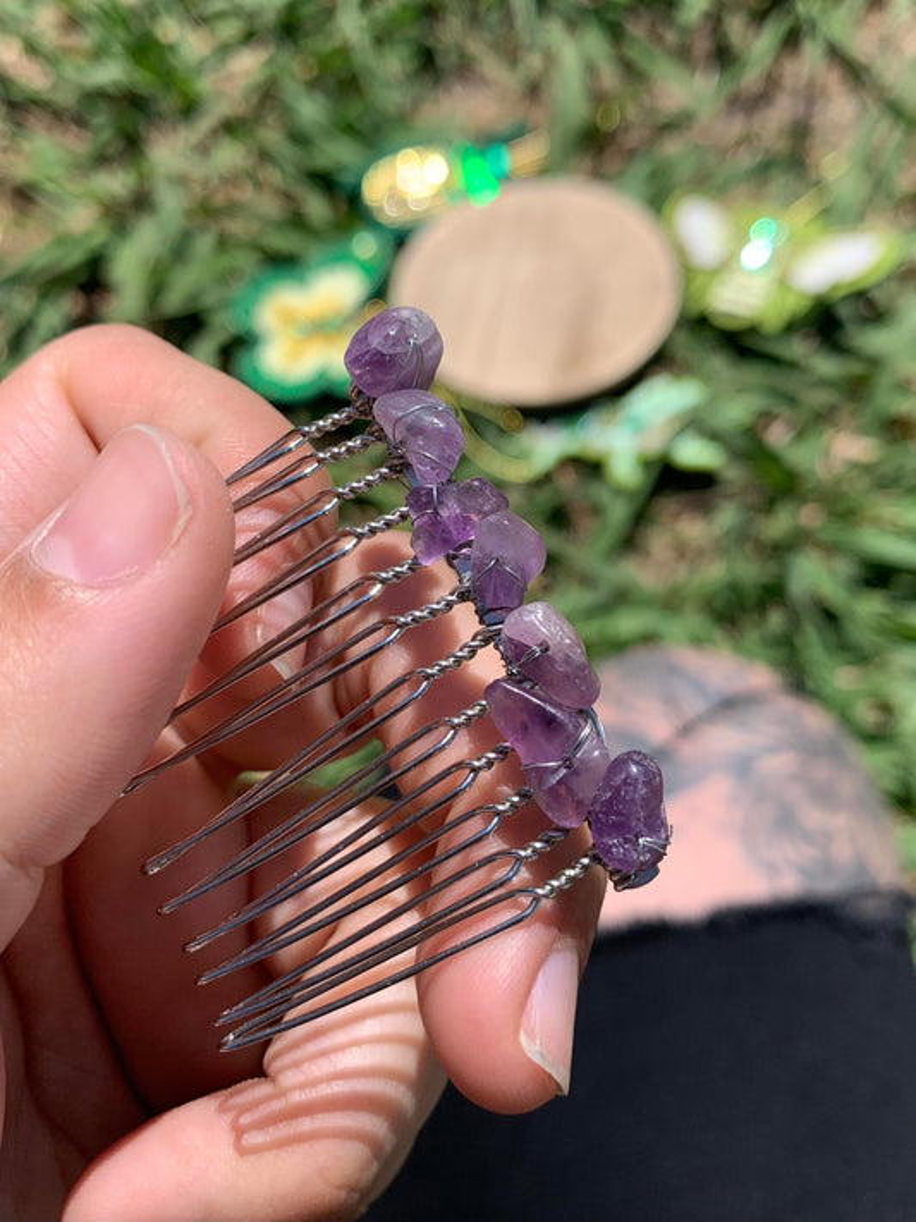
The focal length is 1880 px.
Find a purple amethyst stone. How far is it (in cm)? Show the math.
Position in the image: (550, 748)
Opposite edges: (504, 679), (588, 808)
Apparent span = √((588 - 504)² + (808 - 679)²) = 154 px
Physical span ≈ 1.5 cm
Distance = focal length × physical span / apparent span = 1880 × 1.5 / 154 = 18.3 cm
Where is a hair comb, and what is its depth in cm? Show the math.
Position in the image: (413, 736)
Opposite edges: (397, 978), (408, 308)
Apparent span = √((408 - 397)² + (978 - 308)²) = 670 px
Physical span ≈ 6.7 cm
Distance = focal length × physical span / apparent span = 1880 × 6.7 / 670 = 18.8 cm
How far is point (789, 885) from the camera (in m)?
0.263
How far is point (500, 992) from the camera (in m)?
0.181
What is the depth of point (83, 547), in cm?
16.6
